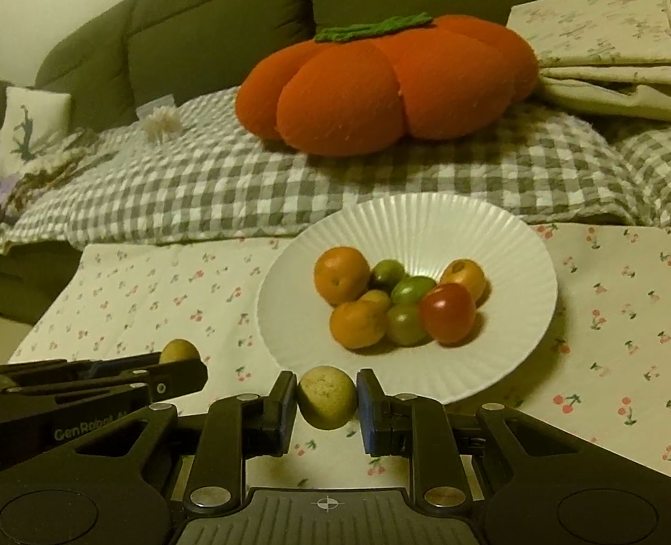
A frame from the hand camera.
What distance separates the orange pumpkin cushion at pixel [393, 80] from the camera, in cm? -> Estimated at 33.1 centimetres.
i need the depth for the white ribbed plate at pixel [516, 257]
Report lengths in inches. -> 10.7 inches from the camera.
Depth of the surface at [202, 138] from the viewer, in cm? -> Its depth is about 54.0 centimetres.
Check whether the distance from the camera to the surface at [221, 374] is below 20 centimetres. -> no
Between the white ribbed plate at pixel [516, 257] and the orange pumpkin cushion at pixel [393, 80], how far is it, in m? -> Looks like 0.191 metres.
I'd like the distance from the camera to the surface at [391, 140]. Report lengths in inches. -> Approximately 14.1 inches.
